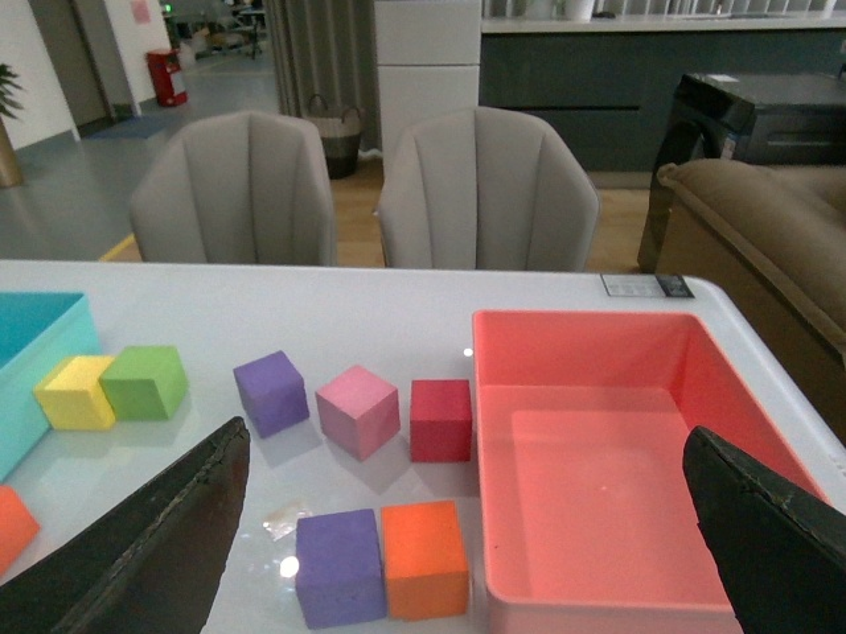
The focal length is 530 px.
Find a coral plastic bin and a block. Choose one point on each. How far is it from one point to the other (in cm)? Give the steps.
Coral plastic bin: at (591, 399), depth: about 60.9 cm
Block: at (427, 571), depth: about 37.5 cm
Gap across the image: about 21.1 cm
Depth gap = 60.9 - 37.5 = 23.4 cm
Total distance = sqrt(gap across the image^2 + depth gap^2) = sqrt(21.1^2 + 23.4^2) = 31.5 cm
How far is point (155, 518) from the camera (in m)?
0.07
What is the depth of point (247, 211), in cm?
121.9
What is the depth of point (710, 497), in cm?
9.1
